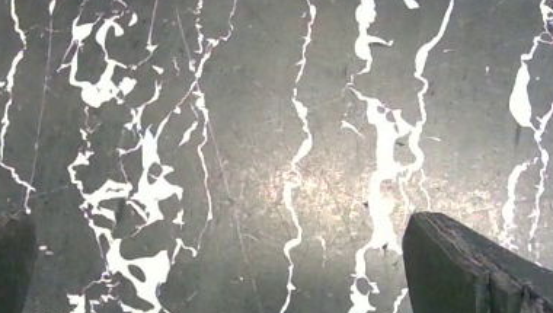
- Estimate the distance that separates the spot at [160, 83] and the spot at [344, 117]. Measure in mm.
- 82 mm
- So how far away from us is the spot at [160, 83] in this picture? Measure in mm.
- 278 mm
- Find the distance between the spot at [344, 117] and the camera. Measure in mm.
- 271 mm
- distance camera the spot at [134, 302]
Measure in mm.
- 263 mm
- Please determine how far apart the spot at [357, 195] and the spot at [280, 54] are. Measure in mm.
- 70 mm
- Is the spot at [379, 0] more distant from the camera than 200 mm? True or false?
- true
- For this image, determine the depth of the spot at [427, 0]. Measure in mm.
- 278 mm
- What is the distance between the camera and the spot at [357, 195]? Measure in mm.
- 266 mm
